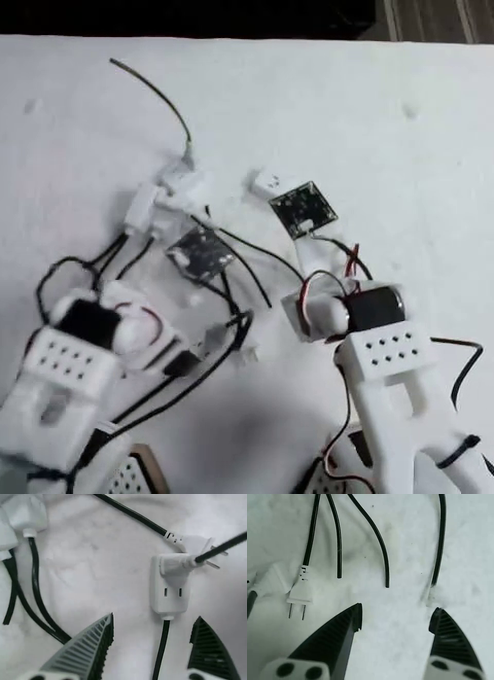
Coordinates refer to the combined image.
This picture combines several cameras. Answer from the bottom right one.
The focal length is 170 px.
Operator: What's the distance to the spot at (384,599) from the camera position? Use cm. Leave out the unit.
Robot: 18.7
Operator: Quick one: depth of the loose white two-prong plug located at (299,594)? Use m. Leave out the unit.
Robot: 0.180
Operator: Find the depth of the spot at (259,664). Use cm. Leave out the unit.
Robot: 18.4
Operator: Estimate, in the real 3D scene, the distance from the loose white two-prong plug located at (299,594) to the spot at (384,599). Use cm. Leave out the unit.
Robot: 8.8
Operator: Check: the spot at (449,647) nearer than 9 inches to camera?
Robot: yep
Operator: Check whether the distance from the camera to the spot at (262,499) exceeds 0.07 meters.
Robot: yep
